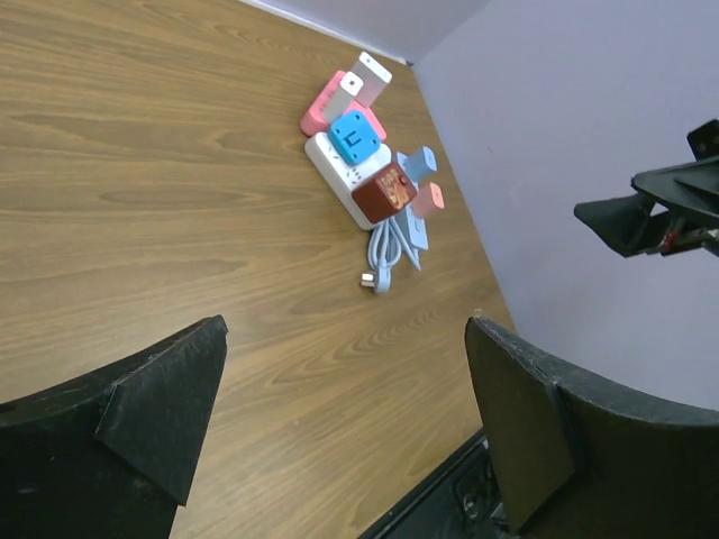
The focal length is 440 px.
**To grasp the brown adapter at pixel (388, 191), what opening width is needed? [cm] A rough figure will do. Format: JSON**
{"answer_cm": 8}

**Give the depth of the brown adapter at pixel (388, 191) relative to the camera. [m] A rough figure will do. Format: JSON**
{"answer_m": 0.56}

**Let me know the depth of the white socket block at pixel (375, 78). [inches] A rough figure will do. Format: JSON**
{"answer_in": 25}

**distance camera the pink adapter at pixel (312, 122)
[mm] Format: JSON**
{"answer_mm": 599}

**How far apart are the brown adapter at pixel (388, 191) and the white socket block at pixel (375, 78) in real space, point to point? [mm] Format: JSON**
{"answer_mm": 192}

